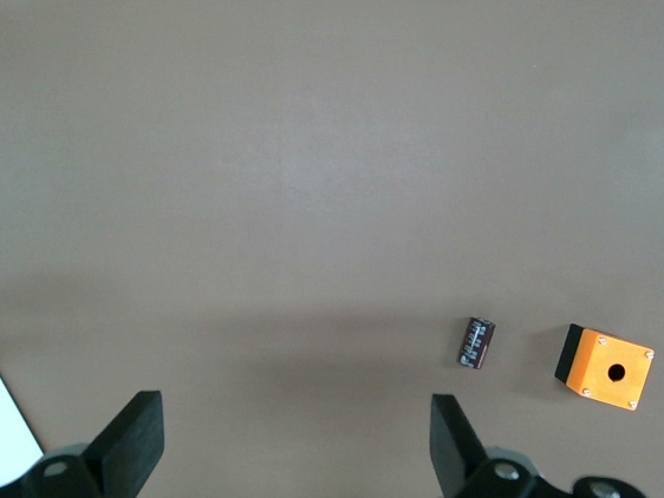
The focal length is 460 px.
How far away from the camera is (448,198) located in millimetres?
595

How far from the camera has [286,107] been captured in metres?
0.589

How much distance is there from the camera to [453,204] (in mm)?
595

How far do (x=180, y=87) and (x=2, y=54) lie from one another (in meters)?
0.238

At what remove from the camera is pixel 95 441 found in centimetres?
11.9

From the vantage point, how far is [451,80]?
0.584m

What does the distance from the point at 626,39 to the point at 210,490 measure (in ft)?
2.662

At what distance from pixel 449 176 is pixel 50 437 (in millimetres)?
643

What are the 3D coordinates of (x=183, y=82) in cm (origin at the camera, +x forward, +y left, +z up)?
(58.8, 19.3, 21.8)

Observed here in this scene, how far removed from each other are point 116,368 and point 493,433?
51.4cm

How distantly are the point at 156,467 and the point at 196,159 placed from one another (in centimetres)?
42.1

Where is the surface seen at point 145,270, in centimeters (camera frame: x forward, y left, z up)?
(60.6, 24.7, -2.9)

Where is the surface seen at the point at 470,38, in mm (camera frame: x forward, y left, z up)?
(580, -179, 272)

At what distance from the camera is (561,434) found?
615 mm

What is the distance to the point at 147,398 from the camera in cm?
14.2

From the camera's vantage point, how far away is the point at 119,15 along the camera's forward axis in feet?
1.913

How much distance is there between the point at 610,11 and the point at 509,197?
27.1 cm

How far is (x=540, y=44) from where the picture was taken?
0.580 m
